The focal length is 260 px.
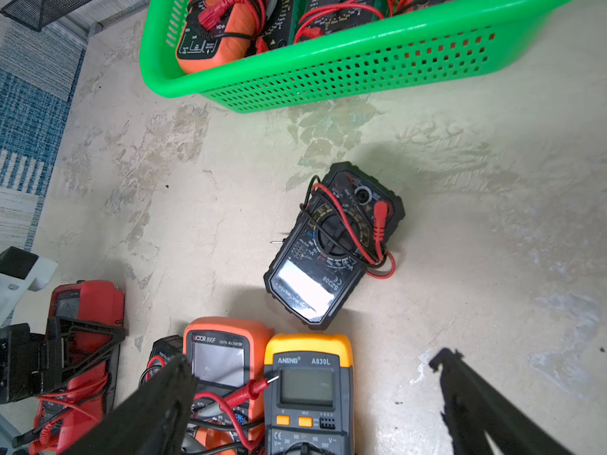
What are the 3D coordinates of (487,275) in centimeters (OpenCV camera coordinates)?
(13.6, 3.3, 18.3)

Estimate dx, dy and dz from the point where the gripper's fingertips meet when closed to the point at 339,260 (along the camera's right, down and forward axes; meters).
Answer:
(0.023, -0.026, 0.101)

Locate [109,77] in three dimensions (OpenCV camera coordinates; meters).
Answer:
(-0.375, -0.272, 0.512)

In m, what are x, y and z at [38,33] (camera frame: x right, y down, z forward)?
(-0.567, -0.387, 0.570)

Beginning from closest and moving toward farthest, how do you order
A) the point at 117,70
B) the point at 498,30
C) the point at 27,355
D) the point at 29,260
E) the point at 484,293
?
1. the point at 498,30
2. the point at 484,293
3. the point at 27,355
4. the point at 29,260
5. the point at 117,70

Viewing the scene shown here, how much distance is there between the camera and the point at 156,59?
0.865 feet

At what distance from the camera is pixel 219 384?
0.218 meters

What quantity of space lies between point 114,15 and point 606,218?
849 mm

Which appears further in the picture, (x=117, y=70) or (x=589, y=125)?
(x=117, y=70)

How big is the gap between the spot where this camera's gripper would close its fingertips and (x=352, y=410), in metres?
0.122

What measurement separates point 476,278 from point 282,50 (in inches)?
8.22

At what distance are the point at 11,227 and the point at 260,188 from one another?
611 millimetres

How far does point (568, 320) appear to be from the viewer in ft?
0.521

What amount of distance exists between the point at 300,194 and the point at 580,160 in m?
0.221

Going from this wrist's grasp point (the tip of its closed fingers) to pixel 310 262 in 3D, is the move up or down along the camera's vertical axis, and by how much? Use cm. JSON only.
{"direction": "up", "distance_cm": 2.4}

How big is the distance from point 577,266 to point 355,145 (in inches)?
7.37

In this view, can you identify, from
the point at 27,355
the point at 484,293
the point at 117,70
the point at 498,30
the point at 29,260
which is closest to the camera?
the point at 498,30

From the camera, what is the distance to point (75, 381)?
300 millimetres

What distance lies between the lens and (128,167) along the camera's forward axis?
424 mm

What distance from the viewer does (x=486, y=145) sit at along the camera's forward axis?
19.7 centimetres

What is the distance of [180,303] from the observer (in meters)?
0.320

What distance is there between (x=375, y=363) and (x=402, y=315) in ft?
0.142

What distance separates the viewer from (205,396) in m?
0.193

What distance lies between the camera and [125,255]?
0.387m

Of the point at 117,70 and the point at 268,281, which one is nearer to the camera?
the point at 268,281

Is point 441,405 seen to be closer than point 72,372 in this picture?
Yes

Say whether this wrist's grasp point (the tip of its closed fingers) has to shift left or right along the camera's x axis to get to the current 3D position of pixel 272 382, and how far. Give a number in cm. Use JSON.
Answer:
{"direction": "left", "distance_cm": 2.8}
